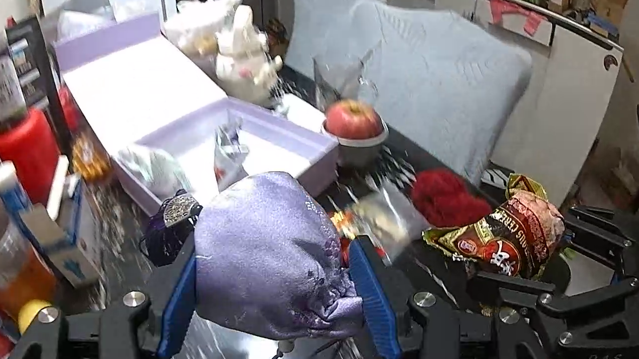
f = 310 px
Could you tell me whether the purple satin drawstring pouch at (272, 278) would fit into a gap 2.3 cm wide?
No.
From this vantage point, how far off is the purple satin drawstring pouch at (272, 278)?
93 mm or so.
